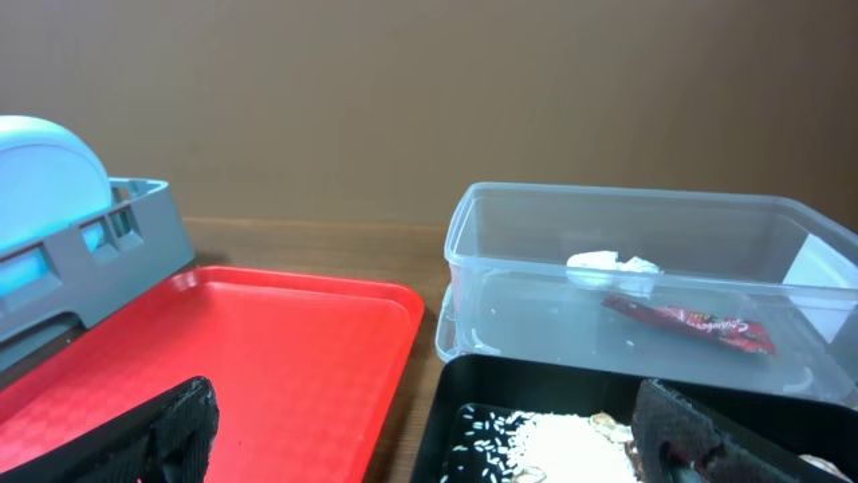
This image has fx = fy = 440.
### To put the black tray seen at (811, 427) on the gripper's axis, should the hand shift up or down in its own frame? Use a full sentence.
In gripper coordinates, pointing straight at the black tray seen at (811, 427) requires the gripper to move down.

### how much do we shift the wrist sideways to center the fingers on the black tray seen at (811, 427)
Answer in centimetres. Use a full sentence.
The arm's lateral step to align the jaws with the black tray seen at (811, 427) is 24.5 centimetres right.

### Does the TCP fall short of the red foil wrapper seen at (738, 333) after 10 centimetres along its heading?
yes

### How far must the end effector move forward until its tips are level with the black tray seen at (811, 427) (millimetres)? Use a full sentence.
Projected onto the approach axis, the distance from the fingertips to the black tray seen at (811, 427) comes to 131 millimetres.

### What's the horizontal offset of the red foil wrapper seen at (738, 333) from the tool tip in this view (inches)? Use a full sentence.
Lining my fingers up with the red foil wrapper seen at (738, 333) takes a sideways move of 8.9 inches right.

